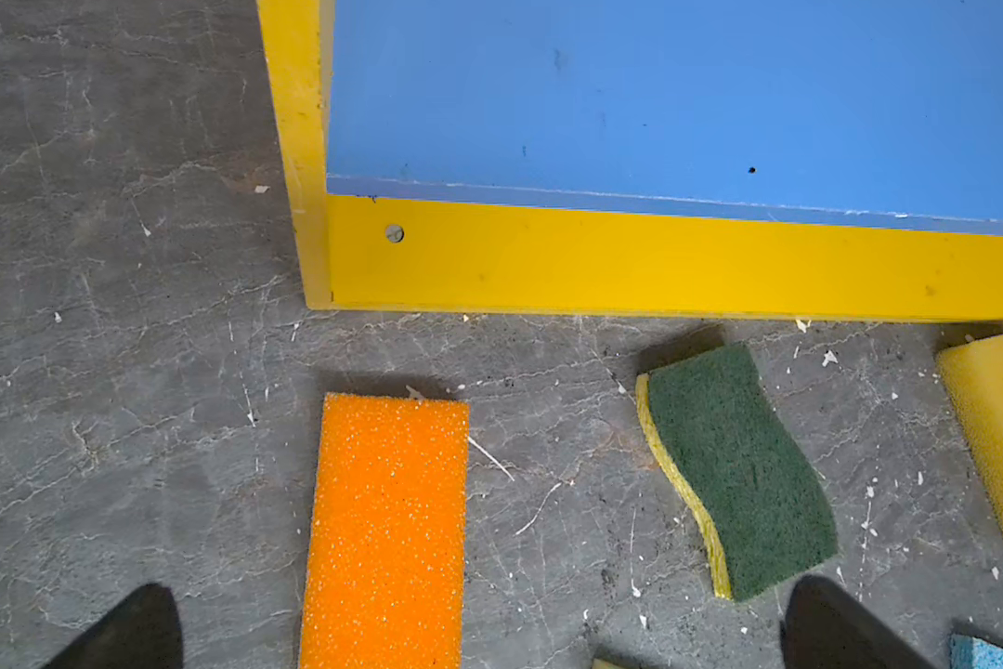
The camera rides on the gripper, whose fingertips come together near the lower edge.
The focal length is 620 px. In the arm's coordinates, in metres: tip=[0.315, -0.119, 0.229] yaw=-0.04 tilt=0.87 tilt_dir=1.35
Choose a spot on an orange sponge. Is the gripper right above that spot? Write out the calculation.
Orange sponge: pixel (389, 503)
Where the gripper would land: (389, 572)
Gap right in the picture ≈ -0.001 m
Gap up in the picture ≈ 0.027 m
Picture right, in the arm's axes = (cos(yaw), sin(yaw)) = (cos(-0.04), sin(-0.04)) = (0.999, -0.040)
Picture up, in the arm's axes = (-sin(yaw), cos(yaw)) = (0.040, 0.999)
Move = gap right · picture right + gap up · picture up = -0.001 · (0.999, -0.040) + 0.027 · (0.040, 0.999) = (0.000, 0.027) m
Target = tip + move = (0.315, -0.119) + (0.000, 0.027) = (0.315, -0.092) m
Length of the move = √(0.000² + 0.027²) = 0.027 m
Lined up (within 0.02 m)? 0.027 ≥ 0.02, so no
